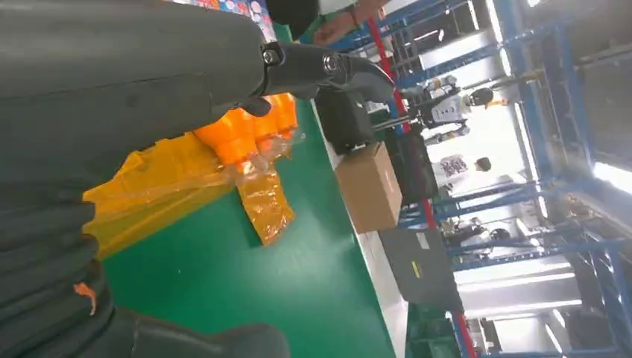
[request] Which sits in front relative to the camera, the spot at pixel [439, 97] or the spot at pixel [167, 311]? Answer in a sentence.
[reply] Between the spot at pixel [439, 97] and the spot at pixel [167, 311], the one more in the foreground is the spot at pixel [167, 311].
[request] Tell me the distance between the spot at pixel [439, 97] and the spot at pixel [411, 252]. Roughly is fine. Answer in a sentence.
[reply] Between the spot at pixel [439, 97] and the spot at pixel [411, 252], the distance is 2.23 meters.
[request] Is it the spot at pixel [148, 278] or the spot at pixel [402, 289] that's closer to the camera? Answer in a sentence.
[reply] In the depth comparison of the spot at pixel [148, 278] and the spot at pixel [402, 289], the closer one is the spot at pixel [148, 278].
